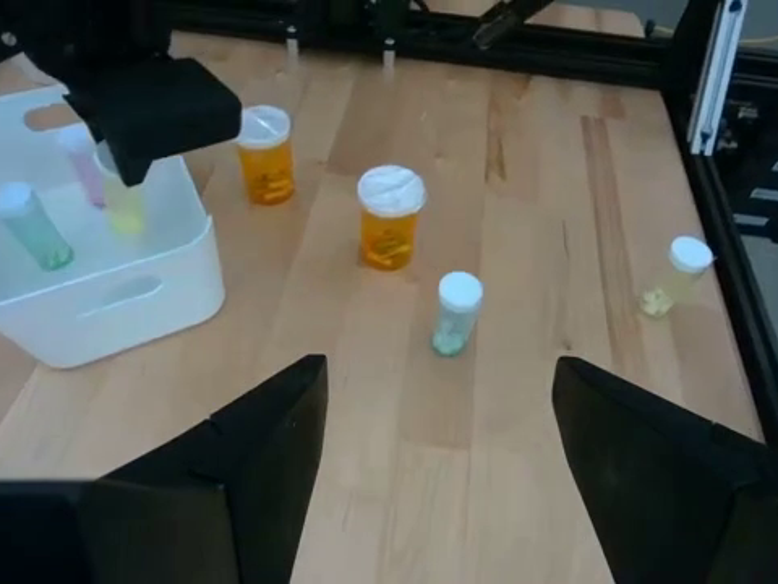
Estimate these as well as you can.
gripper centering move for the pink bottle at [72, 137] - 10 inches left / 1 inch up
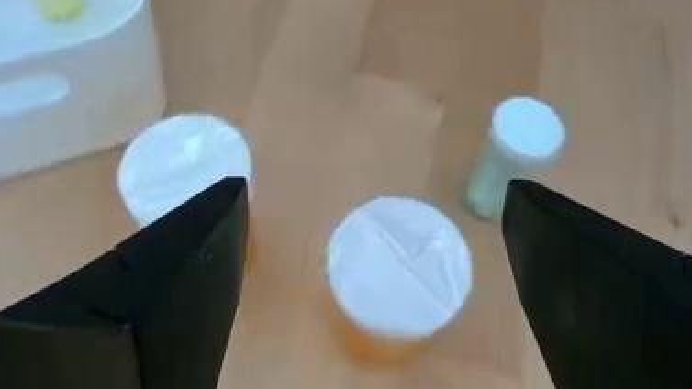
gripper centering move for the white cap at [399, 252] - 1 inch right / 2 inches down
